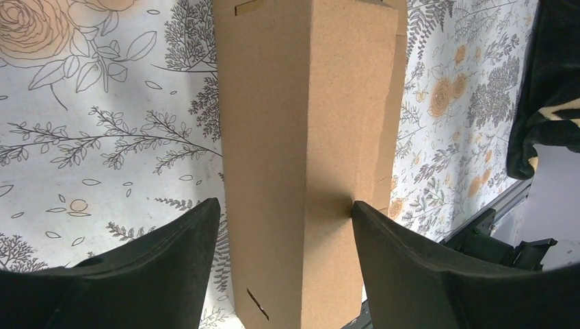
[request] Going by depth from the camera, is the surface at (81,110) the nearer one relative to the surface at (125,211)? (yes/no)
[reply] yes
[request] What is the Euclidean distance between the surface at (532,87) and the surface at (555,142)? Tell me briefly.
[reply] About 0.099 m apart.
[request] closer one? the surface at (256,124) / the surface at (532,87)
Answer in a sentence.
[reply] Pretty sure it's the surface at (256,124).
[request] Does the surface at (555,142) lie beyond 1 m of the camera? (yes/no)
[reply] no
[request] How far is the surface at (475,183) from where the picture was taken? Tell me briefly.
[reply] 0.482 m from the camera.
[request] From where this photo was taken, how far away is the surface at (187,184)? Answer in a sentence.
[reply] It's about 0.191 m away.
